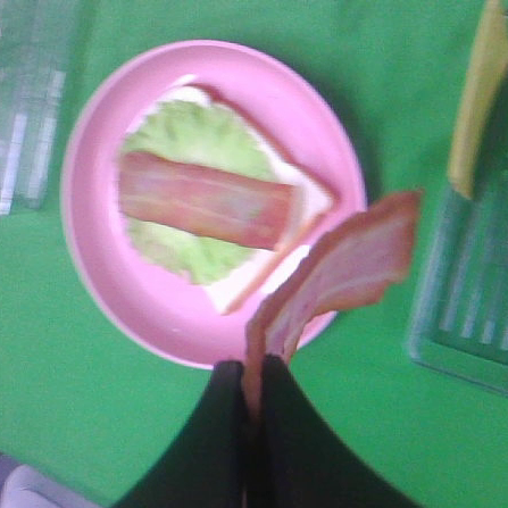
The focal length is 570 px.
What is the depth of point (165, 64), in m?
0.369
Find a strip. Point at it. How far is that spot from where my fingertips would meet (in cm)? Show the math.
Where the fingertips would meet: pixel (239, 400), depth ≈ 12.0 cm
Strip: pixel (199, 199), depth ≈ 35.9 cm
Forward = object depth - fingertip depth = 35.9 - 12.0 = 23.9 cm
Right of the fingertips ≈ -2.5 cm
Down from the fingertips ≈ -6.5 cm
Straight-line distance = sqrt(forward^2 + right^2 + down^2) = sqrt(23.9^2 + (-2.5)^2 + (-6.5)^2) = 24.9 cm
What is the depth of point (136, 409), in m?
0.426
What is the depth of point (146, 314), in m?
0.399
